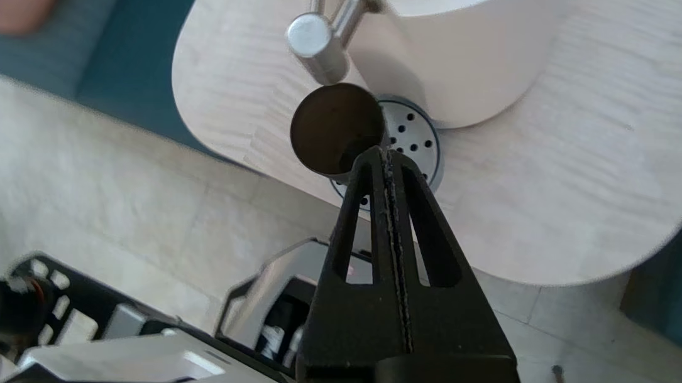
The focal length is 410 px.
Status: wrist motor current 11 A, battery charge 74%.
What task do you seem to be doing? I seem to be holding a cup under the spout of a dispenser on the table.
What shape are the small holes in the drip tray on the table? Round
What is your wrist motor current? The wrist motor current is 11 A.
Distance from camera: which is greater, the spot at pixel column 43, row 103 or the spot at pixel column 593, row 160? the spot at pixel column 43, row 103
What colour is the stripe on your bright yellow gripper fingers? Black
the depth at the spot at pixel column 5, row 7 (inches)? 33.4 inches
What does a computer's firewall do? Filters network traffic
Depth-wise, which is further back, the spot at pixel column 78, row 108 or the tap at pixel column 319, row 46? the spot at pixel column 78, row 108
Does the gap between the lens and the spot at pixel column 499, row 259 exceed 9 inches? yep
